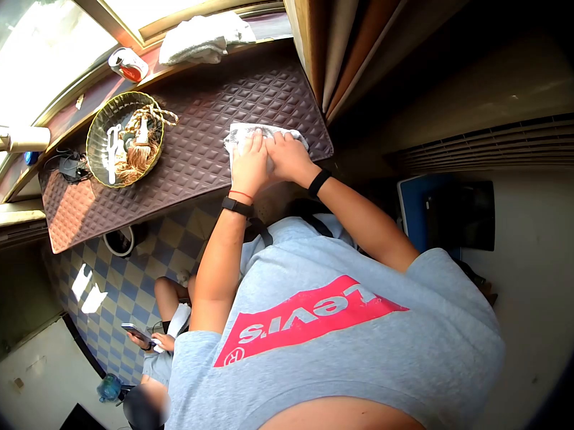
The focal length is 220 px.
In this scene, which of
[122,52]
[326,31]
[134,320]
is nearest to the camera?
[326,31]

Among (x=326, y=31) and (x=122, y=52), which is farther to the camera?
(x=122, y=52)

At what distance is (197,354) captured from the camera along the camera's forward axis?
25.6 cm

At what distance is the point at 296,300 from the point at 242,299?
0.356 ft

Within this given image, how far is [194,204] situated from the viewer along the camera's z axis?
1372mm

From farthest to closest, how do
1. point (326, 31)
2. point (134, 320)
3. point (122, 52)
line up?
point (134, 320)
point (122, 52)
point (326, 31)

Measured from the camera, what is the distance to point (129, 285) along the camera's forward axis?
146.1cm

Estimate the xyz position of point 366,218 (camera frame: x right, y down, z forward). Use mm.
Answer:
(151, 8, 401)

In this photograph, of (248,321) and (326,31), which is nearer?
(326,31)

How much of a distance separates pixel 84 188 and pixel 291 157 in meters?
0.677

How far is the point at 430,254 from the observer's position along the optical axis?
0.881ft

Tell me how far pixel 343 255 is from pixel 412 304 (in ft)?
0.605

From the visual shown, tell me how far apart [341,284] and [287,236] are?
0.233 metres

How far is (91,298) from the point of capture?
1425 mm

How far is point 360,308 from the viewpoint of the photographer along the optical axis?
22.9 cm

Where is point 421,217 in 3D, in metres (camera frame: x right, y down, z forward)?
(0.628, 0.012, 0.887)

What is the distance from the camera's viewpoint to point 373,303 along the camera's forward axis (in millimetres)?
227

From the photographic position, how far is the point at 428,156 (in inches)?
24.37

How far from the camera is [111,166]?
43.7 cm

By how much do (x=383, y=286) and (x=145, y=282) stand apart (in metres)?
1.803

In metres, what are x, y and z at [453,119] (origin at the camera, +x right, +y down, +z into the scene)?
(0.473, -0.262, 0.438)

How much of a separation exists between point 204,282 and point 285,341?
0.730 feet
